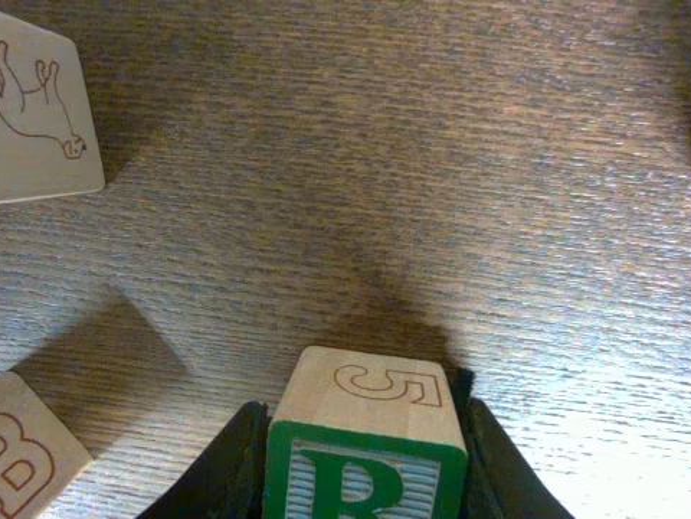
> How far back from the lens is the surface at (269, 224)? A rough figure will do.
It's about 4 in away.
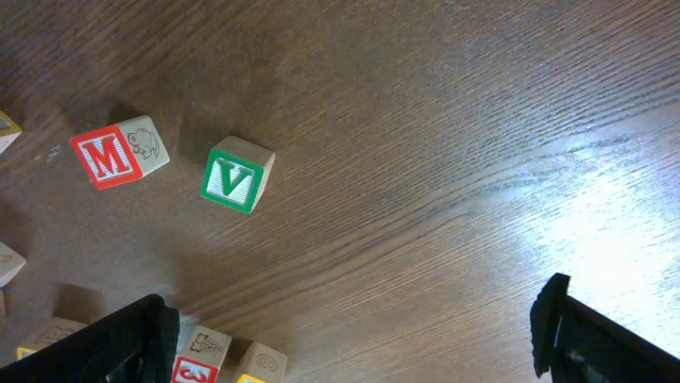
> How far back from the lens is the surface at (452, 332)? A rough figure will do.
It's about 10 in away.
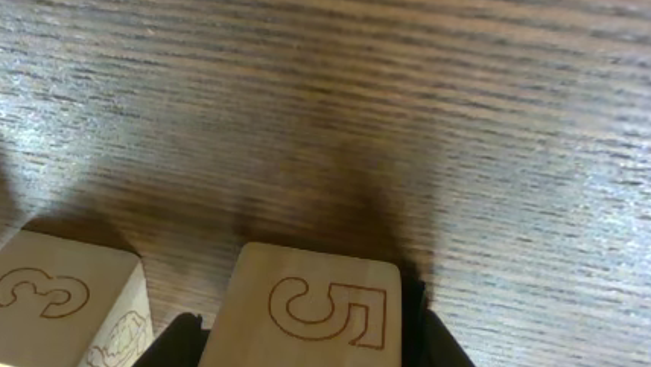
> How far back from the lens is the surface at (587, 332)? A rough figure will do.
It's about 4 in away.
